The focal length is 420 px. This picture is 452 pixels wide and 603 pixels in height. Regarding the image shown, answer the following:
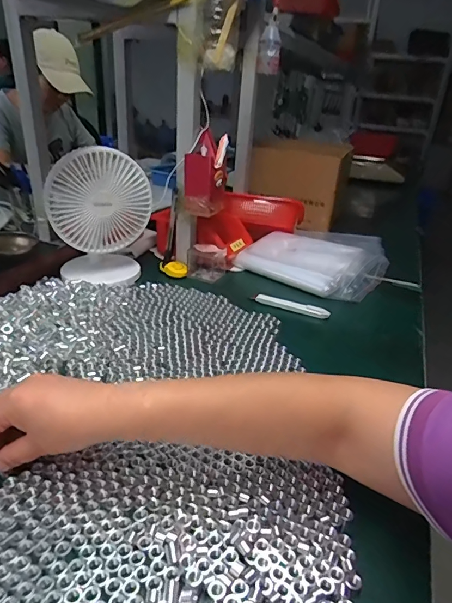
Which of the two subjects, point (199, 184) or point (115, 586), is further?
point (199, 184)

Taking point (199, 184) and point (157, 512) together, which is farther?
point (199, 184)

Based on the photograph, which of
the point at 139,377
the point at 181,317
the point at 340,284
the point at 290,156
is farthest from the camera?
the point at 290,156

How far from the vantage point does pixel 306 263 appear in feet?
2.59

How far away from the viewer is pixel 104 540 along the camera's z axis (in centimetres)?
32.2

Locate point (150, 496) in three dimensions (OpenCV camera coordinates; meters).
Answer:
(-0.065, 0.169, 0.357)

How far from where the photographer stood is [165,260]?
31.97 inches

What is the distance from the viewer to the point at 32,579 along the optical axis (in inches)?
11.60

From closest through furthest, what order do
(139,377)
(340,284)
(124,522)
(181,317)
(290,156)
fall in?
(124,522)
(139,377)
(181,317)
(340,284)
(290,156)

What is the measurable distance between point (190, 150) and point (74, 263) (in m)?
0.29

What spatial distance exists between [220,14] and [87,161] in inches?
11.28

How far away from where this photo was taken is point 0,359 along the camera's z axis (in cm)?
49.7

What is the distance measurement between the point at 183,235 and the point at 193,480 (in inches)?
20.18

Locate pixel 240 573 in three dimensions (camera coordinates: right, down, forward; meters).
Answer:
(0.011, 0.200, 0.299)

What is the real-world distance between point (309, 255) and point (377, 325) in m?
0.20

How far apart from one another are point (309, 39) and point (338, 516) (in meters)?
1.43

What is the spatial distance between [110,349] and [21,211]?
0.52 m

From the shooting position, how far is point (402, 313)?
68.8 centimetres

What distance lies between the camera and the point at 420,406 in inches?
11.40

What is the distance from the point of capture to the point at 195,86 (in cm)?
69.6

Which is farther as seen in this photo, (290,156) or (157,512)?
(290,156)

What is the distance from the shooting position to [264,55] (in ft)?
2.98

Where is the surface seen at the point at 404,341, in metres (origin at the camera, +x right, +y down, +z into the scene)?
(0.280, 0.063, 0.646)
